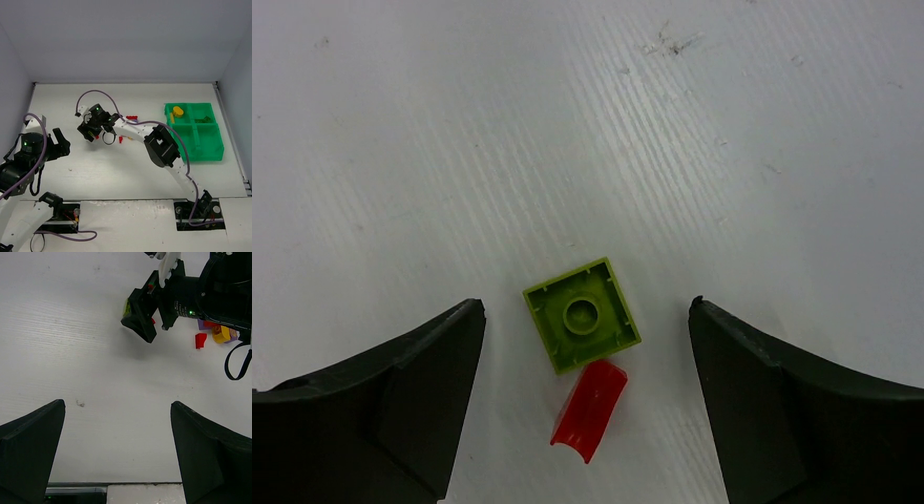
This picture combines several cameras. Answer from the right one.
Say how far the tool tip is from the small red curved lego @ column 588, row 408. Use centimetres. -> 3.7 centimetres
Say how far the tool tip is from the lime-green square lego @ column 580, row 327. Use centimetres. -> 0.7 centimetres
